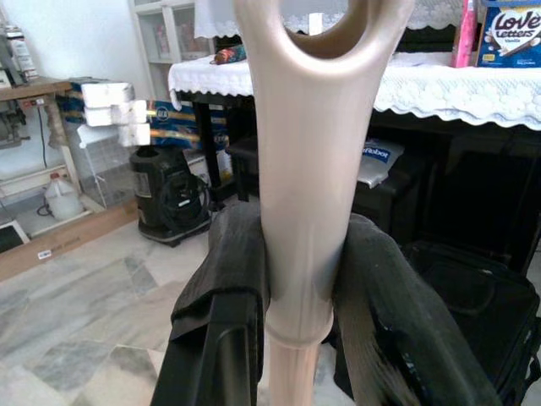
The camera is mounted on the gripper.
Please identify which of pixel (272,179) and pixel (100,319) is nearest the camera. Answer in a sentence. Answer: Of pixel (272,179) and pixel (100,319), the lower depth value goes to pixel (272,179).
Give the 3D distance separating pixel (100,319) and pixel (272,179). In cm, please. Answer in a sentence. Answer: Going straight from pixel (100,319) to pixel (272,179) covers 131.6 cm.
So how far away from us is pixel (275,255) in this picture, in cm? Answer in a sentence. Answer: Along the camera's viewing axis, pixel (275,255) is 8.3 cm out.
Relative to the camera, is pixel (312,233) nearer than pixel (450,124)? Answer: Yes.
